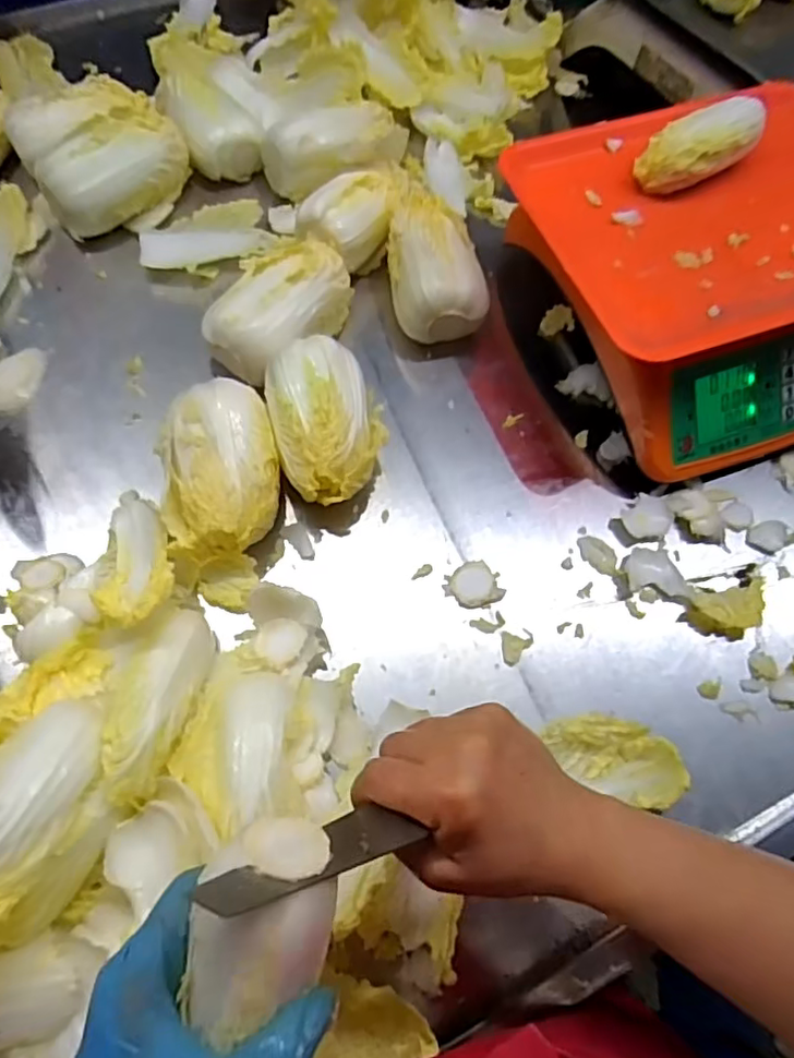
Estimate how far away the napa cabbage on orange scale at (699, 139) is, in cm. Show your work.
Opposite edges: (632, 176), (766, 112)
Real size ≈ 11.5 cm
Apparent size = sqrt((766 - 632)^2 + (176 - 112)^2) = 148 px
Focal length ≈ 660 px
Depth = focal length * real size / apparent size = 660 * 11.5 / 148 = 51.3 cm
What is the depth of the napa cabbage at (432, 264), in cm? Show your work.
Opposite edges: (414, 182), (450, 342)
Real size ≈ 14.4 cm
Apparent size = sqrt((450 - 414)^2 + (342 - 182)^2) = 164 px
Depth = focal length * real size / apparent size = 660 * 14.4 / 164 = 58.0 cm
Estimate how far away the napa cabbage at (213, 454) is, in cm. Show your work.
Opposite edges: (220, 377), (220, 551)
Real size ≈ 12.8 cm
Apparent size = 551 - 377 = 174 px
Depth = focal length * real size / apparent size = 660 * 12.8 / 174 = 48.6 cm
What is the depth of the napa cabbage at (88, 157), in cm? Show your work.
Opposite edges: (69, 86), (138, 224)
Real size ≈ 14.5 cm
Apparent size = sqrt((138 - 69)^2 + (224 - 86)^2) = 154 px
Depth = focal length * real size / apparent size = 660 * 14.5 / 154 = 62.1 cm
